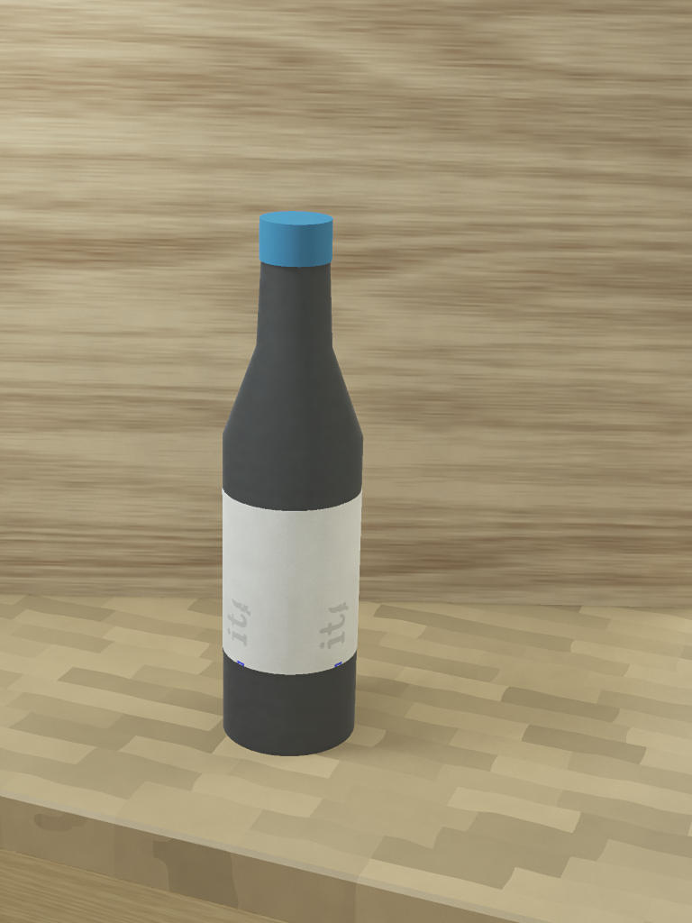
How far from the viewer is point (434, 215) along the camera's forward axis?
0.756 metres

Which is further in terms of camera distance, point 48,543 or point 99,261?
point 48,543

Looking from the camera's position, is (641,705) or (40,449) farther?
(40,449)

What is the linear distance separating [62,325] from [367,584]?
0.689ft

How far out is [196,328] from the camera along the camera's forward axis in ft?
2.541

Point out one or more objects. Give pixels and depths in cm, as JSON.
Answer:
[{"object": "bottle", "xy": [291, 511], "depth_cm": 63.3}]

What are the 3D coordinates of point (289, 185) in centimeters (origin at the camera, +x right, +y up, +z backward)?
(-2.8, 13.5, -75.1)

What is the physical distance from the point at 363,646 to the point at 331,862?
0.189 meters

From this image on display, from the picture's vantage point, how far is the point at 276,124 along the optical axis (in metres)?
0.741

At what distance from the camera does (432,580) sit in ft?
2.695

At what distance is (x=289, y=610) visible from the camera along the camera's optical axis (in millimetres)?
648

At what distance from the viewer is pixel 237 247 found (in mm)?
761

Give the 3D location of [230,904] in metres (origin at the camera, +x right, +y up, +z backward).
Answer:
(-0.046, -0.177, -0.614)

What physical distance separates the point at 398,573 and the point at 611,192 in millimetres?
227

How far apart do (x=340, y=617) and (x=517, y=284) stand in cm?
20.9

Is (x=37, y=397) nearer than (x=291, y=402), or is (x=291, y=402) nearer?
(x=291, y=402)

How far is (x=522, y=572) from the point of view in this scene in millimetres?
820

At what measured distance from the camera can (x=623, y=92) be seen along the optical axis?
29.02 inches
